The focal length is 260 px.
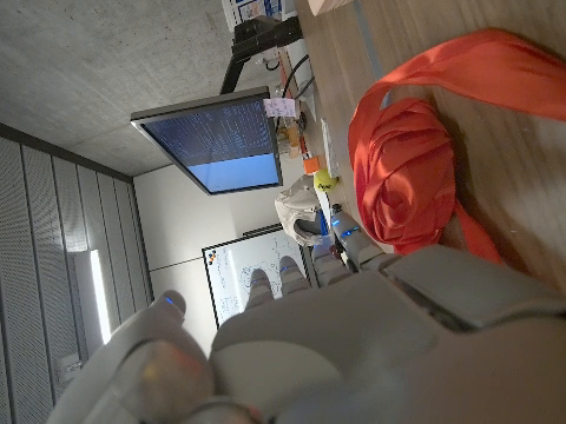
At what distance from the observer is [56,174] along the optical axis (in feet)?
5.17

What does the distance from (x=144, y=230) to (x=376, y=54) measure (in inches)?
104.05

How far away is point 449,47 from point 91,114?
1.88 meters

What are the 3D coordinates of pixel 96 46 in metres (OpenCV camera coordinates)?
(-0.842, -0.684, 1.097)

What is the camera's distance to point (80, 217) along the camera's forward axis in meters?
1.71

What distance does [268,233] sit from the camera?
6.866ft

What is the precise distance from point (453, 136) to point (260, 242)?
1.93m

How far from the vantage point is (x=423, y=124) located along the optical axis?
196 millimetres

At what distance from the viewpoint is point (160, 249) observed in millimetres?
2412

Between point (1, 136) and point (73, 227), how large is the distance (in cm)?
62.0

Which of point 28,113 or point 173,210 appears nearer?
point 28,113

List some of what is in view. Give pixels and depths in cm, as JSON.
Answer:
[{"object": "red maraca", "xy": [410, 165], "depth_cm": 18.9}]

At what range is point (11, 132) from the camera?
1.33 metres

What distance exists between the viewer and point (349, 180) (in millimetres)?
503

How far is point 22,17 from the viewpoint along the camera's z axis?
0.87m

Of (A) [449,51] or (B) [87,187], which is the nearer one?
(A) [449,51]

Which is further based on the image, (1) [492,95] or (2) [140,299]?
(2) [140,299]

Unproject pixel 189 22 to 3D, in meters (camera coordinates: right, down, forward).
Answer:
(-0.432, -0.786, 1.172)
